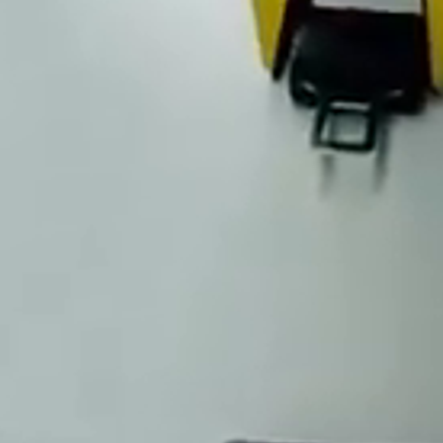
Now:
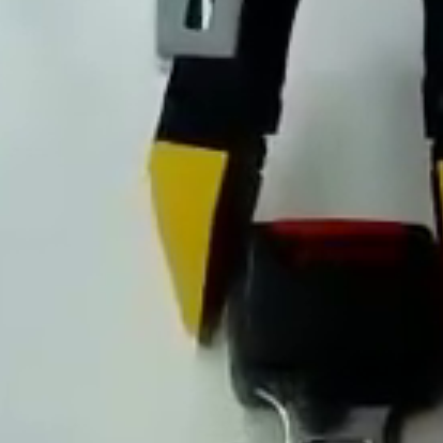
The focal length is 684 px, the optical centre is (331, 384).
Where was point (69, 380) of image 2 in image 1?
[68, 383]
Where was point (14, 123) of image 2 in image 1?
[10, 130]
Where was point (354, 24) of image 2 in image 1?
hidden
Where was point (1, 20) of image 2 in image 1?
out of view
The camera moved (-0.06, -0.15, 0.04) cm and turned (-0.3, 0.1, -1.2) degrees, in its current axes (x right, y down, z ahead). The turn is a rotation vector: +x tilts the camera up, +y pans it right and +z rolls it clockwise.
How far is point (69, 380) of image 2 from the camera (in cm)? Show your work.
Same point in image 1: (68, 383)
Lens distortion: too large to triangulate
Depth ≈ 16.6 cm
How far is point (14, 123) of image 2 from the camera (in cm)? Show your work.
Same point in image 1: (10, 130)
Lens distortion: too large to triangulate
Depth ≈ 23.4 cm
